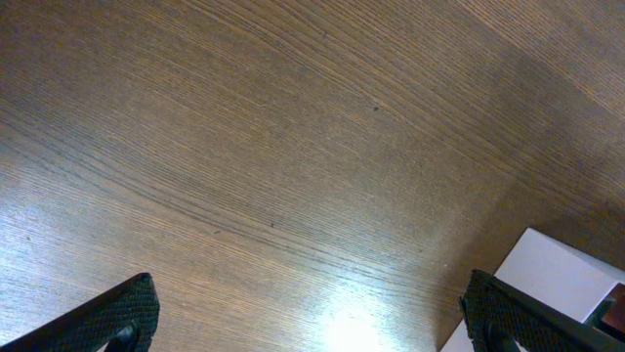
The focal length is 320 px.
Estimate depth: the spot at (392, 55). In centimetres, please.
26.7

I want to know how far the spot at (306, 323) is from the camera. In centimetres, please.
34.1

depth check: the spot at (160, 106) vs the spot at (449, 194), which is farther
spot at (449, 194)

The spot at (306, 323) from the spot at (590, 76), distance in centimetres?
37.4

